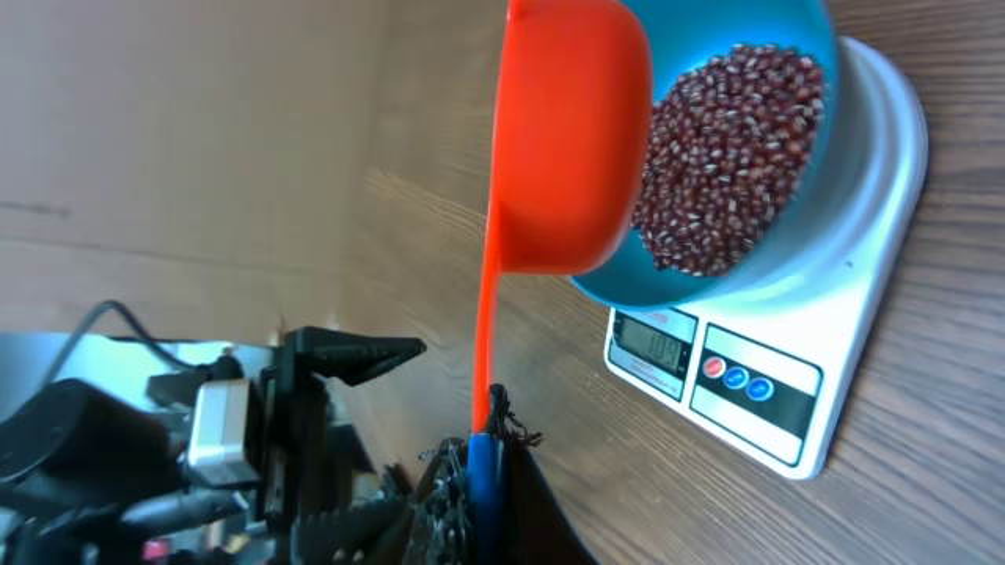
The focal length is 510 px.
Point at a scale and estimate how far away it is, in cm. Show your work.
Location: (745, 355)
Opposite edges: (696, 422), (905, 79)
Apparent span = √((905 − 696)² + (422 − 79)²) = 402 px
True span ≈ 19.9 cm
Depth = focal length × true span ÷ apparent span = 510 × 19.9 ÷ 402 = 25.2 cm
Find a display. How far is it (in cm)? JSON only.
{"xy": [644, 339], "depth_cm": 33.6}
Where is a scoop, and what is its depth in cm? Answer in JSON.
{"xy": [584, 154], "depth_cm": 9.6}
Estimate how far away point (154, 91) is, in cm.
75.5
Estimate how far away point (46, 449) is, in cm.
25.3
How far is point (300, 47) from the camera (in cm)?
82.6
